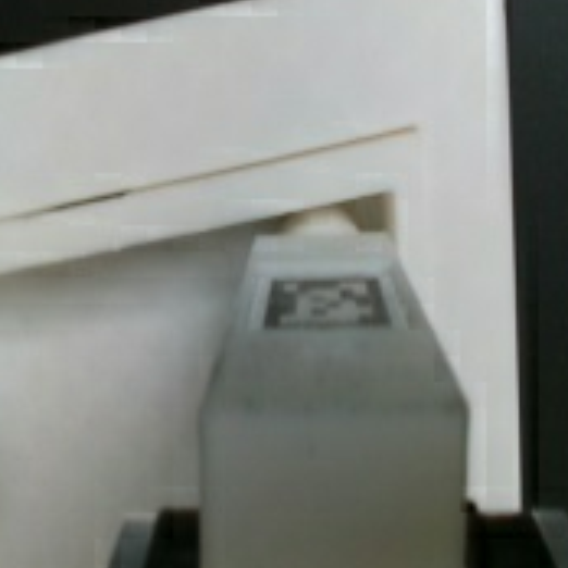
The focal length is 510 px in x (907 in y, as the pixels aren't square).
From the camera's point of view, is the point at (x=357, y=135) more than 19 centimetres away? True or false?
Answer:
false
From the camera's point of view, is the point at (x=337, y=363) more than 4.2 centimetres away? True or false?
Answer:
true
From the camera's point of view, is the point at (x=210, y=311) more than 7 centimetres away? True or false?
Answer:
true
